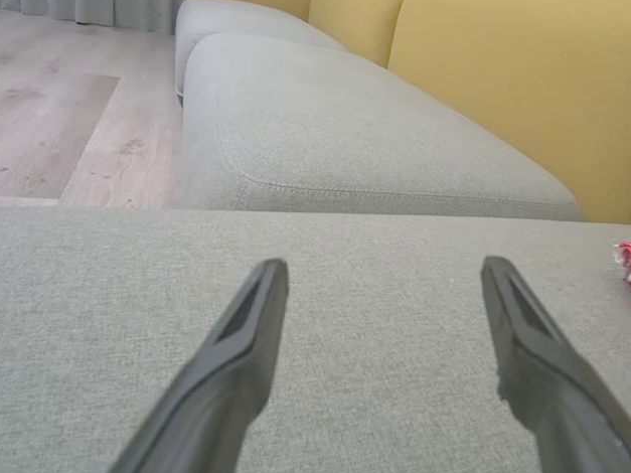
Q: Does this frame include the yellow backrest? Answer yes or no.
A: yes
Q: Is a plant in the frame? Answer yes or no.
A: no
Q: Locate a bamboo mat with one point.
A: not in view
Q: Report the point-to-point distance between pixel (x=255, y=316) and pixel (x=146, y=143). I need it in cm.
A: 155.0
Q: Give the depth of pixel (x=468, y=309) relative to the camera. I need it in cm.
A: 29.8
